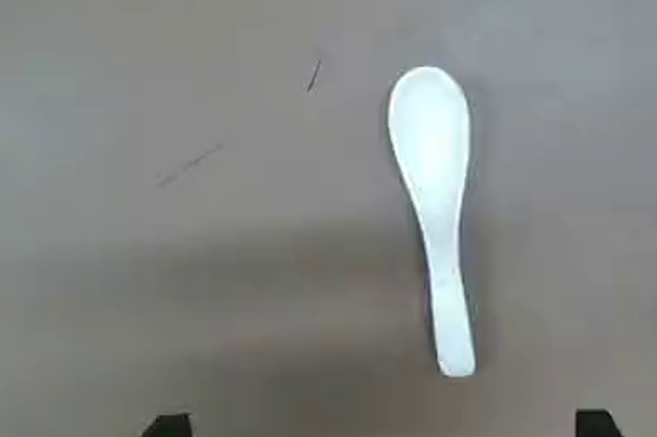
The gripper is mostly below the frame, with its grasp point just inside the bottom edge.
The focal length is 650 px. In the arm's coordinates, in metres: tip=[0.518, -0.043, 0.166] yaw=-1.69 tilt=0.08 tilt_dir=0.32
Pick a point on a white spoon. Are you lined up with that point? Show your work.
White spoon: pixel (429, 107)
Going straight down, the gripper lands at: (420, 289)
Offset right in the image ≈ 0.006 m
Offset up in the image ≈ 0.085 m
Image right, in the arm's axes = (cos(yaw), sin(yaw)) = (cos(-1.69), sin(-1.69)) = (-0.119, -0.993)
Image up, in the arm's axes = (-sin(yaw), cos(yaw)) = (0.993, -0.119)
Move = offset right × image right + offset up × image up = 0.006 × (-0.119, -0.993) + 0.085 × (0.993, -0.119) = (0.084, -0.016) m
Target = tip + move = (0.518, -0.043) + (0.084, -0.016) = (0.602, -0.059) m
Distance to move = √(0.084² + (-0.016)²) = 0.086 m
Lined up (within 0.02 m)? 0.086 ≥ 0.02, so no
